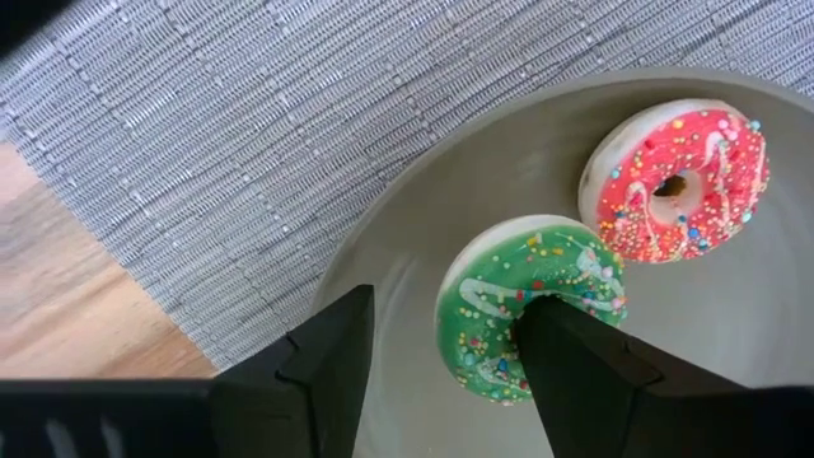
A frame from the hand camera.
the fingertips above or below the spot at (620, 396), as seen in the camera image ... Above
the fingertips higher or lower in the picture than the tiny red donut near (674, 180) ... Lower
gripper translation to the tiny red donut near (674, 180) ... Right: 6.6 cm / up: 2.9 cm / forward: 1.9 cm
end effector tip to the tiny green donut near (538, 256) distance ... 2.8 cm
